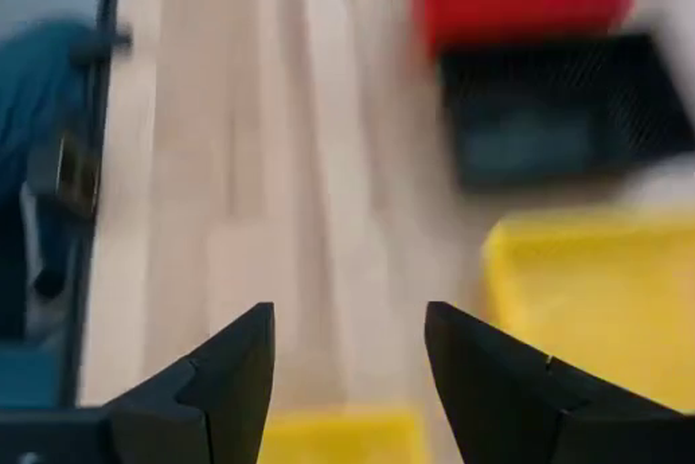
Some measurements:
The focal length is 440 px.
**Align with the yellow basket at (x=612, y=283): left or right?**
right

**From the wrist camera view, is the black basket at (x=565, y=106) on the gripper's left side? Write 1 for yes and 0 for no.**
0

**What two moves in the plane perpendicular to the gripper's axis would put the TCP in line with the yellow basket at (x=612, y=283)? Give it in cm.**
right: 20.7, down: 7.8

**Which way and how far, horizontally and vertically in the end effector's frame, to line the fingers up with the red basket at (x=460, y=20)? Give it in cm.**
right: 10.3, up: 9.9

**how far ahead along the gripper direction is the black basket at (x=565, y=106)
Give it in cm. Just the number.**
26.3

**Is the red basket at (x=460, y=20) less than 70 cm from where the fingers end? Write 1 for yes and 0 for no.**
1

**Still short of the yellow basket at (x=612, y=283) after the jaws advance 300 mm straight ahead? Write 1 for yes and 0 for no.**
0

